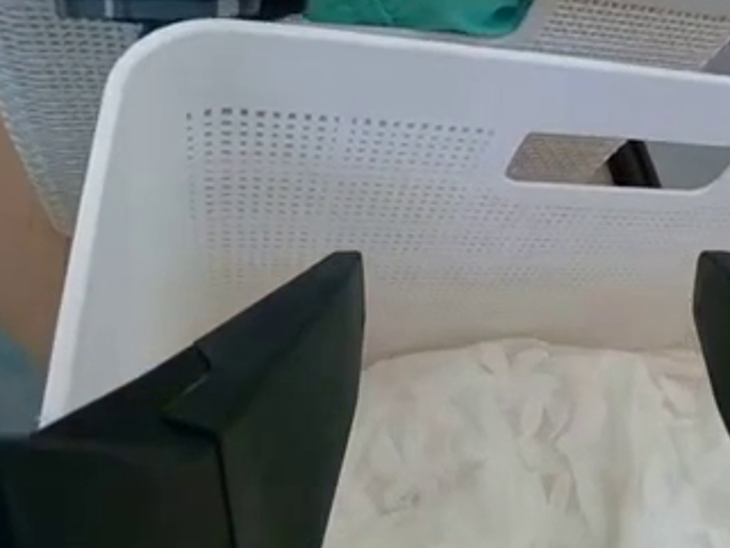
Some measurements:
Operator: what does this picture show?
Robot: a black gripper is reaching into a white plastic basket that has some pale fabric in it.
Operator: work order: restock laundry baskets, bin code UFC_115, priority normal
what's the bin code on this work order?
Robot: UFC_115
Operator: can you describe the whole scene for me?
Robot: a white plastic basket with small holes and a handle cutout fills most of the view, with crumpled off-white fabric inside. two black gripper fingers come in from the sides. behind it there's another light-coloured basket with something green in it.
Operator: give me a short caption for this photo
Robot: gripper over a white laundry basket
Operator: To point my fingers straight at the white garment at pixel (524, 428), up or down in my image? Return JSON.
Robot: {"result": "down"}
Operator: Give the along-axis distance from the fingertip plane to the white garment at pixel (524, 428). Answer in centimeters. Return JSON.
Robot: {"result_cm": 14.9}
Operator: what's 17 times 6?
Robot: 102
